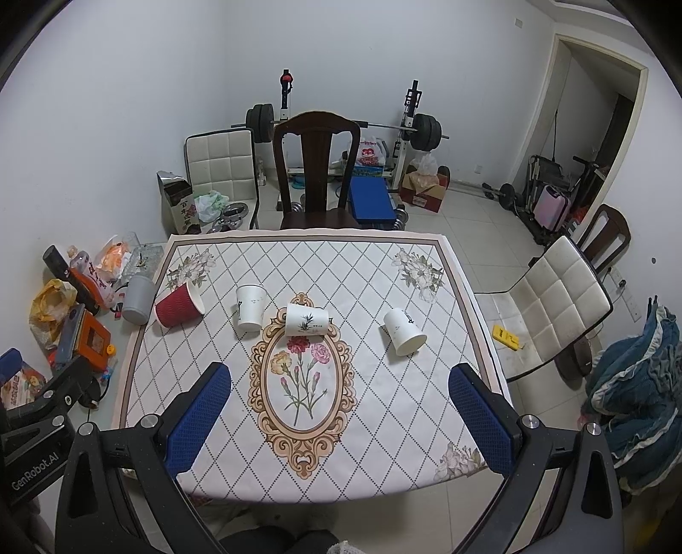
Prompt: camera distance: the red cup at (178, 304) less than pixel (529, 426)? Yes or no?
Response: no

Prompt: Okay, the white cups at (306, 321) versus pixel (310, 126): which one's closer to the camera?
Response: the white cups at (306, 321)

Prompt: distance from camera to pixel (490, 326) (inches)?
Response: 38.9 inches

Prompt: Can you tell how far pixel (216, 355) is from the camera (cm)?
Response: 53.0 centimetres

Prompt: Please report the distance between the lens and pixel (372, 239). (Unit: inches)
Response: 31.3 inches

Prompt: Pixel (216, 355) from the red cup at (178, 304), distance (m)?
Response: 0.146 metres

